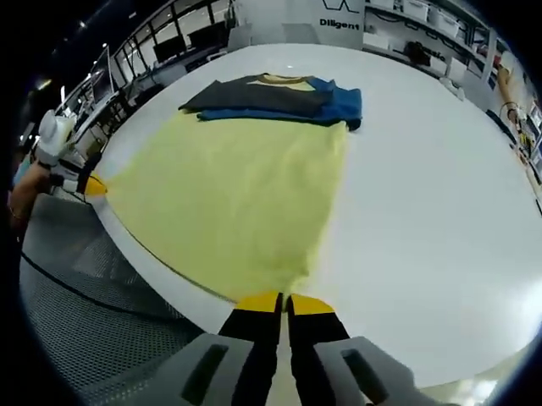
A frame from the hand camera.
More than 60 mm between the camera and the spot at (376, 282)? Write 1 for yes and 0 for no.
1
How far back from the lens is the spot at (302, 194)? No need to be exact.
171 mm
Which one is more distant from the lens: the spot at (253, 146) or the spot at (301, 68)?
the spot at (301, 68)
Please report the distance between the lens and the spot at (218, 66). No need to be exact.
512 mm
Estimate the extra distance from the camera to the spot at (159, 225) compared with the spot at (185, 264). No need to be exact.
24 mm
